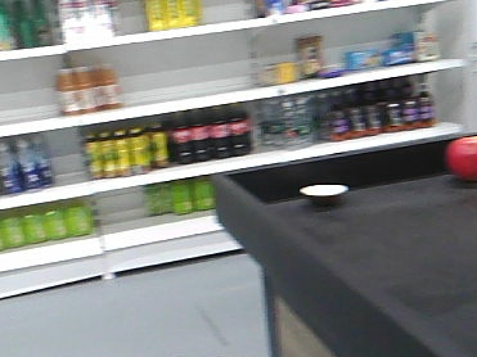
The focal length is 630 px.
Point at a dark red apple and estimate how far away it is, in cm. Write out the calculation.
Position in the image: (472, 157)
Edge pixels: (473, 136), (473, 180)
Span in the image = 180 - 136 = 44 px
Real span ≈ 8.7 cm
Distance = focal length · real span / span in the image = 630 · 8.7 / 44 = 124.6 cm
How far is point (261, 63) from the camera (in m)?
3.12
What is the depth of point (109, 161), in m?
2.87
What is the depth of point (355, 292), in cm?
67.5
